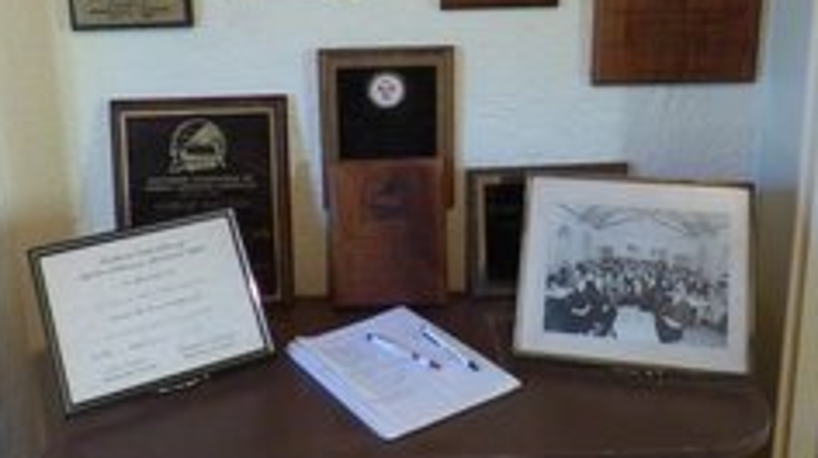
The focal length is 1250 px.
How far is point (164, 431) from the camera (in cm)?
155.2
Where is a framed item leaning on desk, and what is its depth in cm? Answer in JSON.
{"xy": [147, 307], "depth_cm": 166.0}
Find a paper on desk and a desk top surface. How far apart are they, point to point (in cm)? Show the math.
Paper on desk: at (400, 372), depth ≈ 164.2 cm
Desk top surface: at (476, 438), depth ≈ 152.4 cm
Gap in the image plane ≈ 10.8 cm
Depth gap = 164.2 - 152.4 = 11.8 cm
Distance = √(gap in the image plane² + depth gap²) = √(10.8² + 11.8²) = 16.0 cm
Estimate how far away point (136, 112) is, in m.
1.782
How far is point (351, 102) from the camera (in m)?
1.792
